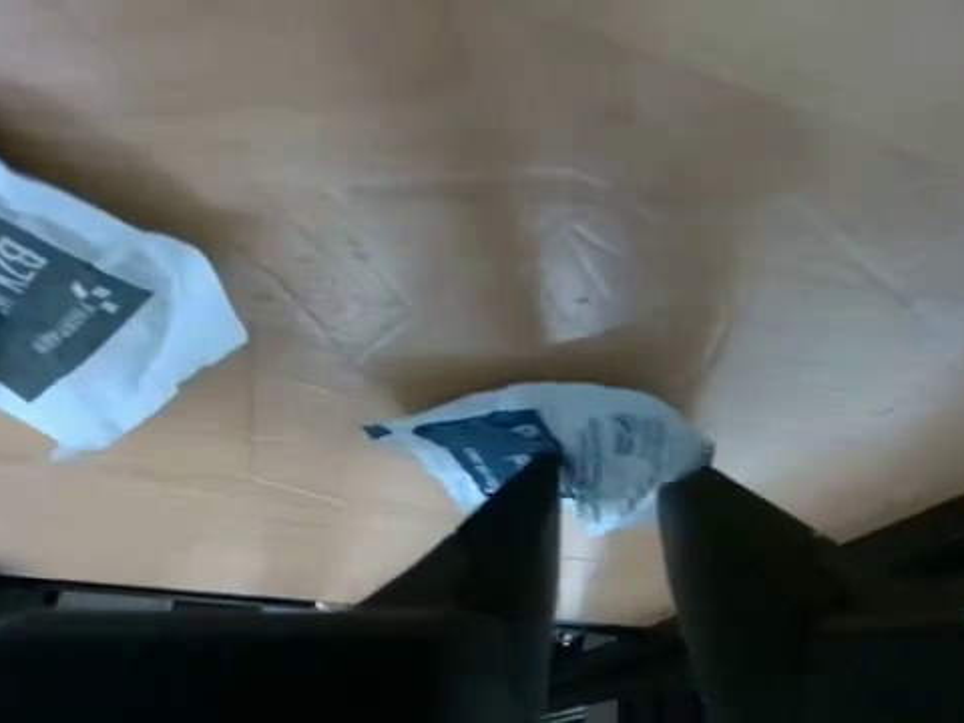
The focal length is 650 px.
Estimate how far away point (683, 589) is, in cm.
9.0
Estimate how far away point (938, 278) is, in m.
0.072
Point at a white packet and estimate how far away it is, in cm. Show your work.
Position in the image: (627, 442)
Endpoints: (398, 420), (682, 476)
Span in pixels = √((682 − 398)² + (476 − 420)²) = 289 px
Physical span ≈ 4.4 cm
Depth = focal length × physical span / span in pixels = 650 × 4.4 / 289 = 9.9 cm
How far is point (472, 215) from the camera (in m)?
0.065
